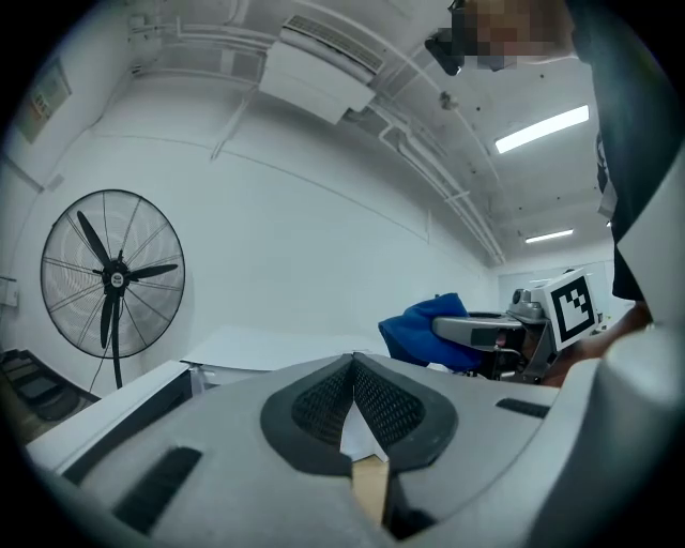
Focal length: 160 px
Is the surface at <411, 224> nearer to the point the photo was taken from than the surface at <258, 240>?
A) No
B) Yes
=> A)
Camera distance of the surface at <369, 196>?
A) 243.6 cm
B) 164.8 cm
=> B)
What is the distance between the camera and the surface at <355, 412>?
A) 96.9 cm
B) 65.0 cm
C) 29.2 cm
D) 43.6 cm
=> C)
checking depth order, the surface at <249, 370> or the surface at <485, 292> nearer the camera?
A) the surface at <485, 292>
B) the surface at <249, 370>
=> B)
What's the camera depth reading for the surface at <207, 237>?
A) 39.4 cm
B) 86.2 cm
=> B)
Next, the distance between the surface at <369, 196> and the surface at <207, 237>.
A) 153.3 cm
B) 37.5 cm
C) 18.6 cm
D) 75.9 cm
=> A)
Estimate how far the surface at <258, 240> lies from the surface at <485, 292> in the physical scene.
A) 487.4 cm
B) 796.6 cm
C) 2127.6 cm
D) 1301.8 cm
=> A)
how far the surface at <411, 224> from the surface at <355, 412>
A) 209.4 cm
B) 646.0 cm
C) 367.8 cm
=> A)
